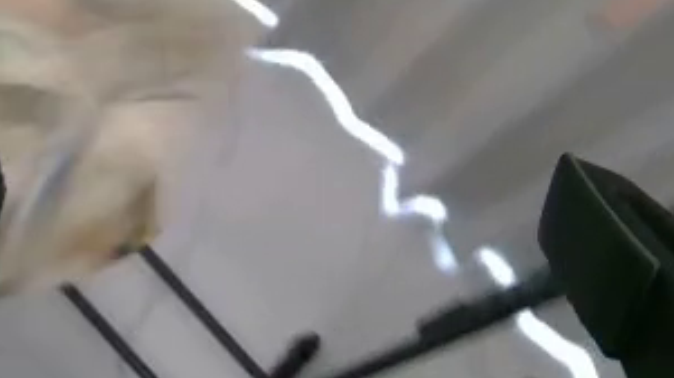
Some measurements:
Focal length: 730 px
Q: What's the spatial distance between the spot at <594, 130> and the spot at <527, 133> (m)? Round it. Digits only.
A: 0.1
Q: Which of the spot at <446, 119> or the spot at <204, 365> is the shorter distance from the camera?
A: spot at <204, 365>
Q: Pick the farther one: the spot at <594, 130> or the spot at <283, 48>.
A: spot at <283, 48>
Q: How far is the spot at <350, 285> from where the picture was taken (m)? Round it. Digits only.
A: 1.4
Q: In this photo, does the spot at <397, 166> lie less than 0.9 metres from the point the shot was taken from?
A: nope
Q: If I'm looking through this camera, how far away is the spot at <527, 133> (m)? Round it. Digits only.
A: 1.3
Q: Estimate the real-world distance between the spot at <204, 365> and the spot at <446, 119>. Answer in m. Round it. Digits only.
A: 0.7
